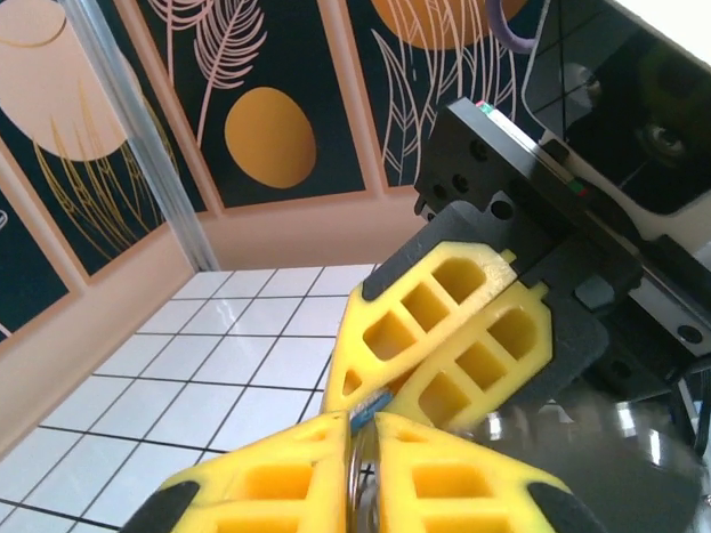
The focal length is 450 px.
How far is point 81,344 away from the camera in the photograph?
2.427ft

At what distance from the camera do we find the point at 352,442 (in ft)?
0.26

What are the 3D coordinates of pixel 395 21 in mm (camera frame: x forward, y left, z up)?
(637, -57, 347)

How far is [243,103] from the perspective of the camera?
2.547ft

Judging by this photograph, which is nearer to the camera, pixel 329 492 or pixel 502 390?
pixel 329 492

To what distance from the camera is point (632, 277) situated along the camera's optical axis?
0.11 m

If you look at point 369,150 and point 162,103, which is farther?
point 162,103

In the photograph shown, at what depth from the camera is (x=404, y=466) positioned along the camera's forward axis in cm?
6.9

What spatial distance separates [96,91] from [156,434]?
0.61 metres

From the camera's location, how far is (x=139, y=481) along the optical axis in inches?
19.62

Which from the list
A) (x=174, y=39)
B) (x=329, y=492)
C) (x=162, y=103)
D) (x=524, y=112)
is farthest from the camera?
(x=162, y=103)

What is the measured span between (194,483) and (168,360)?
0.69 m

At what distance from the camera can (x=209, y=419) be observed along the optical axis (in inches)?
21.91

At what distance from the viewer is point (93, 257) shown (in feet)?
2.52

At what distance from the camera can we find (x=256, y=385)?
590mm

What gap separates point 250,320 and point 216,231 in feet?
0.99

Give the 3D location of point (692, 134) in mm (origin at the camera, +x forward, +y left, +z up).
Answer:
(82, -62, 24)

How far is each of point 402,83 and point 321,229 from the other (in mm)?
307

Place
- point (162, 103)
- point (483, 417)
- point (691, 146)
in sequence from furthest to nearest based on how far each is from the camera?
point (162, 103) → point (483, 417) → point (691, 146)

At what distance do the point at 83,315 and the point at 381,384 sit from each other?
2.585 ft

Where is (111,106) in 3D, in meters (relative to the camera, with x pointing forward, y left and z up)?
(0.820, 0.446, 0.292)

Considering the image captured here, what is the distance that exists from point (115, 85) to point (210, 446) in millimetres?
664

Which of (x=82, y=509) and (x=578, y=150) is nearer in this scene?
(x=578, y=150)
